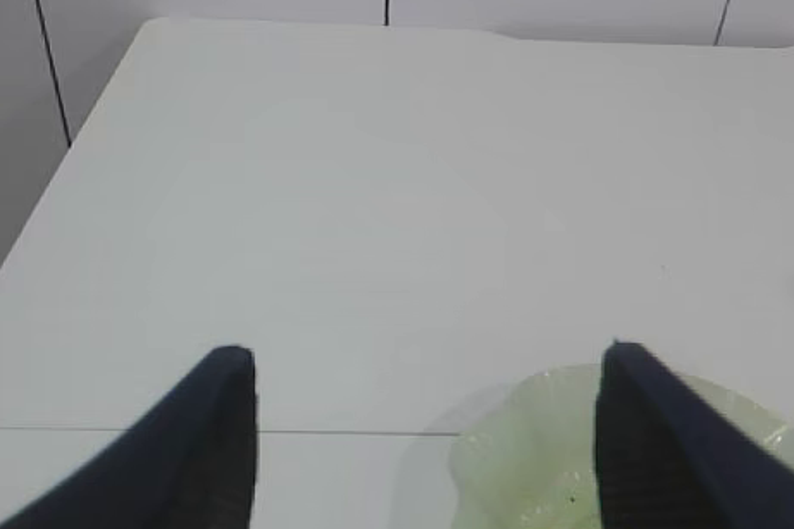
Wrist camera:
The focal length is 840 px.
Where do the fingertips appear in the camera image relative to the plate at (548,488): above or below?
In the camera image, the fingertips are above the plate at (548,488).

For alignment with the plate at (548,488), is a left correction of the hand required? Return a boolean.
False

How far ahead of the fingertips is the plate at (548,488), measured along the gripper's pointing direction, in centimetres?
It's 28 cm.

